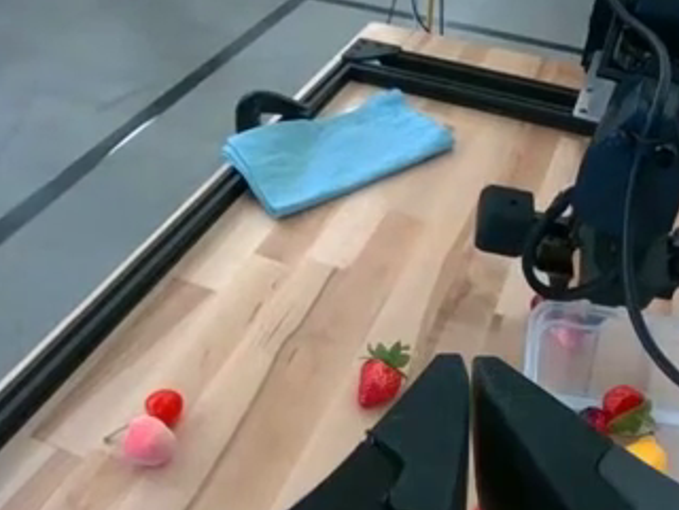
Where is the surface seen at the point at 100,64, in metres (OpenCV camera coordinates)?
(-0.847, -0.680, 2.556)

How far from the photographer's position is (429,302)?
52.5 centimetres

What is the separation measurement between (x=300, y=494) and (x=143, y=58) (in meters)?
2.440

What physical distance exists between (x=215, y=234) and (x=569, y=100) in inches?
16.20

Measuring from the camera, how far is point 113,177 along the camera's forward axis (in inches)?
81.60

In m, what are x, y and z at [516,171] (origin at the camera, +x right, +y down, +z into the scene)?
(0.172, -0.081, 0.651)

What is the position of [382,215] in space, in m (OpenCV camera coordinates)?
(0.040, -0.034, 0.605)

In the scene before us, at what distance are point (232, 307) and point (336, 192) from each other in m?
0.159

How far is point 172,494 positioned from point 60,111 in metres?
2.177

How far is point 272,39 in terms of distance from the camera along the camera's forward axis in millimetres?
2698

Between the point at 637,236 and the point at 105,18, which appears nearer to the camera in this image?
the point at 637,236

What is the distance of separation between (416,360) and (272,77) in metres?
2.139

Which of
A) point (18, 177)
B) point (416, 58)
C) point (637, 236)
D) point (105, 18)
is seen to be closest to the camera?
point (637, 236)

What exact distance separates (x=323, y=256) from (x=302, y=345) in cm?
9.8

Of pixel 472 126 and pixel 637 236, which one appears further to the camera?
pixel 472 126

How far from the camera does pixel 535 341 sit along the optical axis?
1.616ft

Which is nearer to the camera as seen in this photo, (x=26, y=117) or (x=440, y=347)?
(x=440, y=347)

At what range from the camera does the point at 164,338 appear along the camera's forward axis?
0.499 meters

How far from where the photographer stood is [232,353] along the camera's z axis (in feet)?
1.599

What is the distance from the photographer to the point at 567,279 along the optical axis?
41.8cm

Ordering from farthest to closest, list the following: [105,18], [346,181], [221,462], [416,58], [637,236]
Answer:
[105,18]
[416,58]
[346,181]
[221,462]
[637,236]

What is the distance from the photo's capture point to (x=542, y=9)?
8.945ft

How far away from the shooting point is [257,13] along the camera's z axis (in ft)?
9.352
